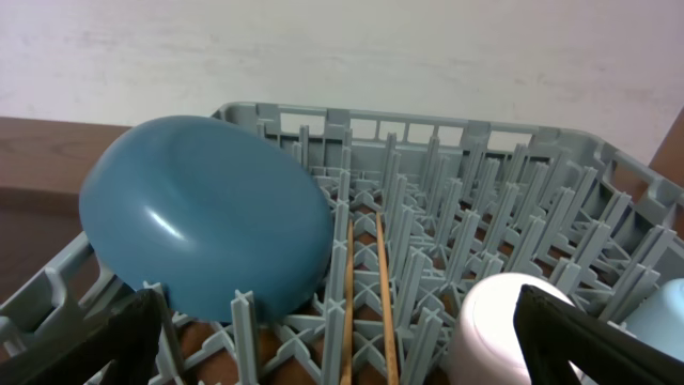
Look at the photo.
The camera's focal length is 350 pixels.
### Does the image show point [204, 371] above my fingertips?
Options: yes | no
no

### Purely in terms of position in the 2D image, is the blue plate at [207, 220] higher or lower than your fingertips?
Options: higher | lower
higher

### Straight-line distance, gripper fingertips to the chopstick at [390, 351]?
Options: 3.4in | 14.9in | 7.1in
7.1in

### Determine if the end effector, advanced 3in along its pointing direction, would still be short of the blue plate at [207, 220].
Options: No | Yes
Yes

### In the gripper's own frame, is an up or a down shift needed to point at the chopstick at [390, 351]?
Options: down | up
down

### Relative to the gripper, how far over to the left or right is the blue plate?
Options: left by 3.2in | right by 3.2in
left by 3.2in

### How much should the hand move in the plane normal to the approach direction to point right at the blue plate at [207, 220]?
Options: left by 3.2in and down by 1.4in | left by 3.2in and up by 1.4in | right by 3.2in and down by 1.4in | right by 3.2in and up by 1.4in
left by 3.2in and down by 1.4in

